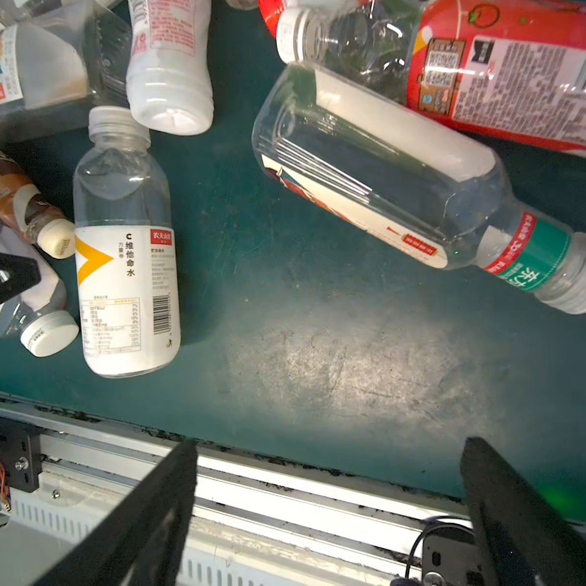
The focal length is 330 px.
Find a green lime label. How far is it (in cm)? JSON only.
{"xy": [534, 253], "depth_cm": 17.0}
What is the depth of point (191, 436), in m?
0.304
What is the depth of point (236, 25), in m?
0.255
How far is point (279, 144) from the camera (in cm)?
18.2
